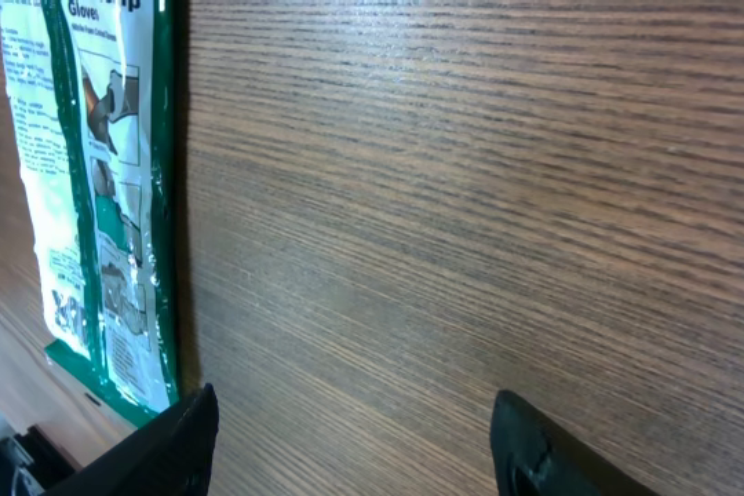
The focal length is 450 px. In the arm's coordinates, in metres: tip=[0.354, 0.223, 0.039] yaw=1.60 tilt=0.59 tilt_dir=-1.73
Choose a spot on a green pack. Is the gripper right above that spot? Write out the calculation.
Green pack: at (87, 47)
Going straight down, the gripper lands at: (446, 318)
Offset right in the picture: about -0.157 m
Offset up in the picture: about 0.083 m
Picture right, in the arm's axes = (cos(yaw), sin(yaw)) = (cos(1.60), sin(1.60)) = (-0.029, 1.000)
Picture up, in the arm's axes = (-sin(yaw), cos(yaw)) = (-1.000, -0.029)
Move = offset right * picture right + offset up * picture up = -0.157 * (-0.029, 1.000) + 0.083 * (-1.000, -0.029) = (-0.078, -0.159) m
Target = tip + move = (0.354, 0.223) + (-0.078, -0.159) = (0.276, 0.064) m
Length of the move = sqrt((-0.078)^2 + (-0.159)^2) = 0.177 m
Lined up (within 0.02 m)? 0.177 >= 0.02, so no
